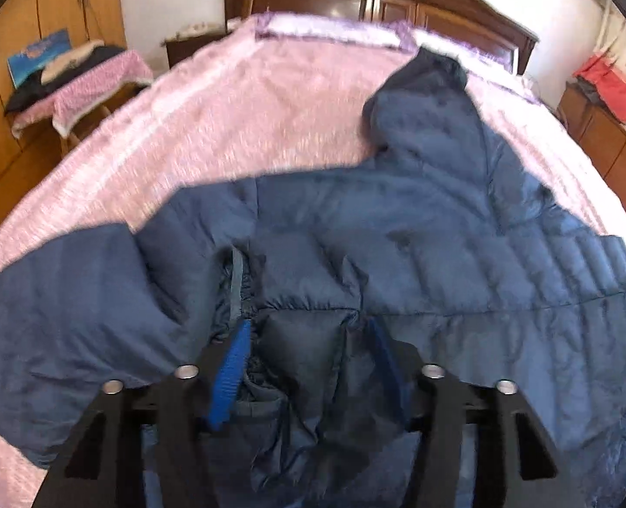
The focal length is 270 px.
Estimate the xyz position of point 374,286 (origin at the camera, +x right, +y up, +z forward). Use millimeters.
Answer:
(34, -18, 142)

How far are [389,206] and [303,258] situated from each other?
0.085 meters

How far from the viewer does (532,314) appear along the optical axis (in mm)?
155

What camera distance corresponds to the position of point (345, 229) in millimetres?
172

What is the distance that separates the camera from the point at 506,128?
465 millimetres

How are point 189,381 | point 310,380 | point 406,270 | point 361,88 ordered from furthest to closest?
point 361,88 → point 406,270 → point 310,380 → point 189,381

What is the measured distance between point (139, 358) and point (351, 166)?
0.212m

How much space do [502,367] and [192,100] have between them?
1.964ft

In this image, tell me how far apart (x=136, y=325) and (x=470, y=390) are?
0.172 meters

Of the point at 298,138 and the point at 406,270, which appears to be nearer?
the point at 406,270

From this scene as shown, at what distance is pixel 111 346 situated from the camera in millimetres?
125

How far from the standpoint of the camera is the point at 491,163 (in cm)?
24.6

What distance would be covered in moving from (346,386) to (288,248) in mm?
83

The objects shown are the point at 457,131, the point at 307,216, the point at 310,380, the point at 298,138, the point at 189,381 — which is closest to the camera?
the point at 189,381

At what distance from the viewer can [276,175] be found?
0.700ft

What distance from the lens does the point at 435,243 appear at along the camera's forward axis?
17.2cm

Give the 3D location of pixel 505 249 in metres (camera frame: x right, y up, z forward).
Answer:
(0.166, 0.005, 0.187)

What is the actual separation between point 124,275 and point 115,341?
0.045m

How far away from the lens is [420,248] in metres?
0.165

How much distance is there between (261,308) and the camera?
0.136 m

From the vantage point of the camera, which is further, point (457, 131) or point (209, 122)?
point (209, 122)

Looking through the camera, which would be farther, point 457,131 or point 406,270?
point 457,131

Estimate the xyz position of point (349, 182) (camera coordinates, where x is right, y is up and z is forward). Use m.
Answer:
(0.028, 0.055, 0.201)
